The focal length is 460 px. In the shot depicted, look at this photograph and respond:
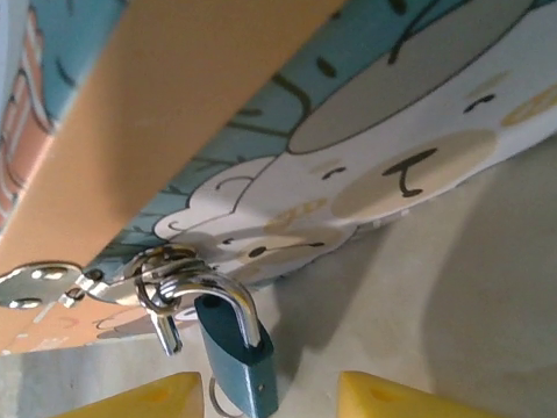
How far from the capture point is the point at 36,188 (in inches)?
2.17

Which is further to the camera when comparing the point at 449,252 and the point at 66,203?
the point at 449,252

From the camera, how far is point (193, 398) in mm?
81

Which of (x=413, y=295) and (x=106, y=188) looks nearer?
(x=106, y=188)

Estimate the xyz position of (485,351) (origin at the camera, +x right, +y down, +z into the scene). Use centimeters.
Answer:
(3.7, 2.5, 8.1)

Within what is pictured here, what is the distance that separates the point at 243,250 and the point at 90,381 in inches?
6.82

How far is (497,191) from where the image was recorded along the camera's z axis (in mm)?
82

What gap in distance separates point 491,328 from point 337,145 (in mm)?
45

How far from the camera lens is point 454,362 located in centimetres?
8.5

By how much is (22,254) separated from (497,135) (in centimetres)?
7.5

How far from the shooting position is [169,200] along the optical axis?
6.8 centimetres

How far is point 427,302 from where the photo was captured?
90mm

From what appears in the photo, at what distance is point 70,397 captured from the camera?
243 mm

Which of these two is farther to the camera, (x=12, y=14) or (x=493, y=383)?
(x=493, y=383)

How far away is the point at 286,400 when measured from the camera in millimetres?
118

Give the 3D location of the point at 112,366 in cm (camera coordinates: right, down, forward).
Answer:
(-7.6, 7.2, 20.4)

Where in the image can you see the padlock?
(241, 364)

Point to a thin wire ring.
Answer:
(221, 398)

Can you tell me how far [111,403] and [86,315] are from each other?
0.134 feet

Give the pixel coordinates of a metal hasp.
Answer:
(43, 285)
